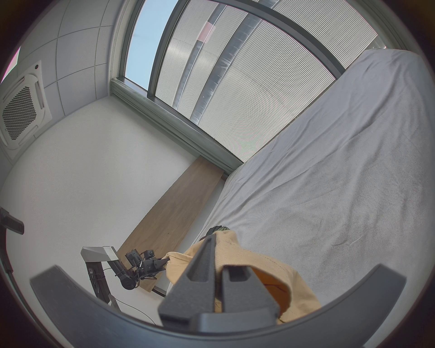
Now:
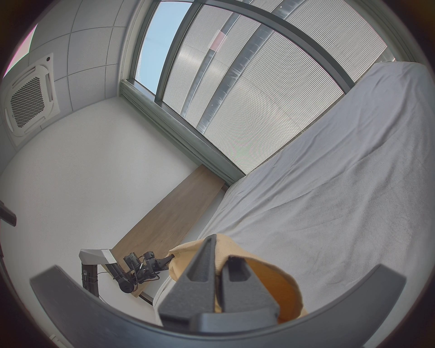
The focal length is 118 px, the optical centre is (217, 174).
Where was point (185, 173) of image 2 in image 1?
[184, 166]
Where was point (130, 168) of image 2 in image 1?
[129, 165]
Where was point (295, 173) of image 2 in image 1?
[292, 155]
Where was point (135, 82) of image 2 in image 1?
[125, 80]
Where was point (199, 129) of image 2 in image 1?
[192, 121]
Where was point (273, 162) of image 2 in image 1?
[270, 148]
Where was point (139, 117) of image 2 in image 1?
[132, 114]
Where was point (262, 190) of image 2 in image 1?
[262, 174]
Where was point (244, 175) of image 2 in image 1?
[242, 163]
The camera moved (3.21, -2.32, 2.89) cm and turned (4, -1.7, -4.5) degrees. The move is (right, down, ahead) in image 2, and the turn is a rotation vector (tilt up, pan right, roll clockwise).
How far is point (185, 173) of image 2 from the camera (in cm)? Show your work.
Same point in image 1: (184, 166)
Lens distortion: small
Corrected for the turn = (184, 166) rotated by (-4, 1.7, 4.5) degrees = (188, 172)
Disparity in x = 188 - 185 = 3 px, too small to triangulate
Depth by eye ≈ 141.3 cm
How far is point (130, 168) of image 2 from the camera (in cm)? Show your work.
Same point in image 1: (129, 165)
Lens distortion: too large to triangulate
Depth by eye ≈ 109.5 cm
